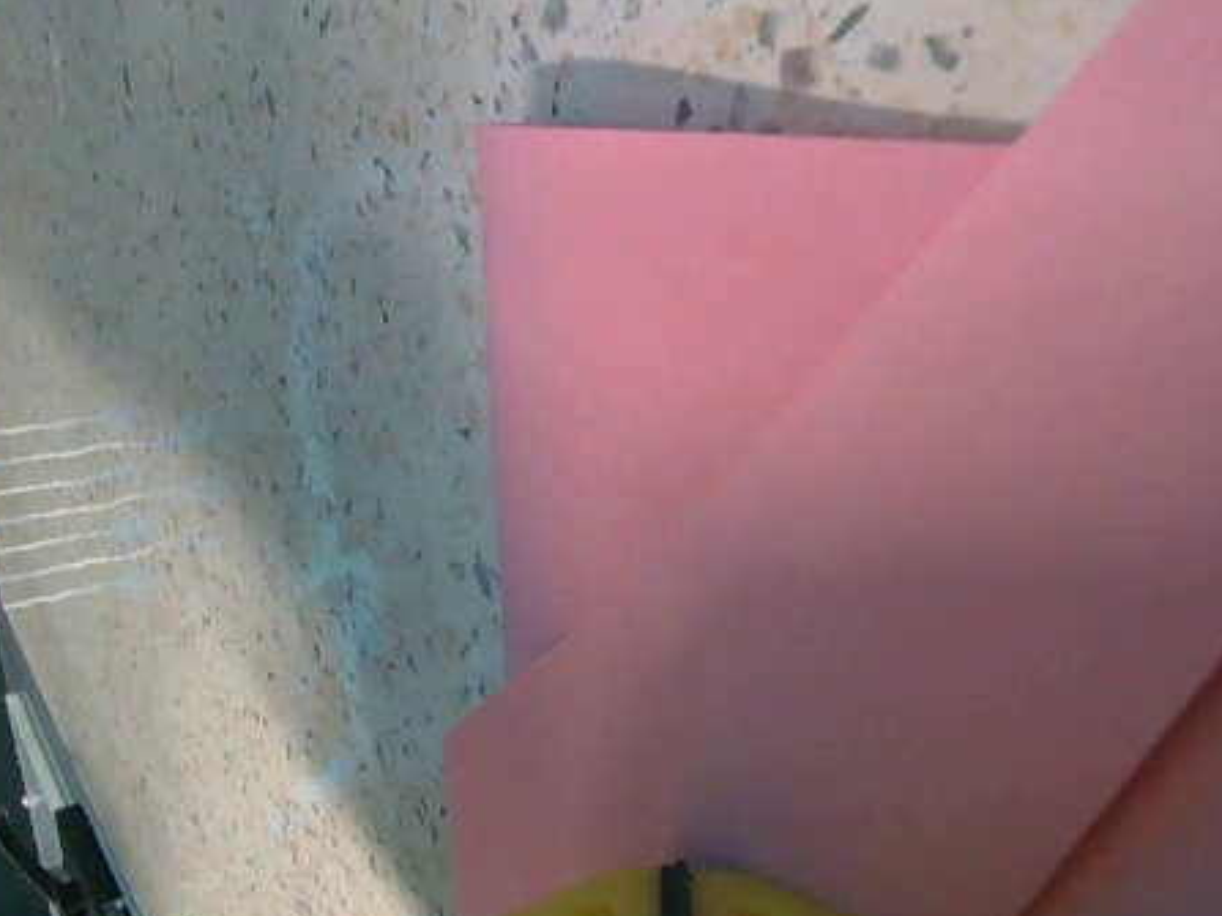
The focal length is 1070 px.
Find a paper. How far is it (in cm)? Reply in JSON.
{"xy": [895, 663], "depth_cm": 7.0}
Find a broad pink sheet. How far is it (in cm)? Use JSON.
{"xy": [676, 274], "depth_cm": 8.0}
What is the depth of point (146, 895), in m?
0.381
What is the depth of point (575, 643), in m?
0.100
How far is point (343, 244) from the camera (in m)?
0.132
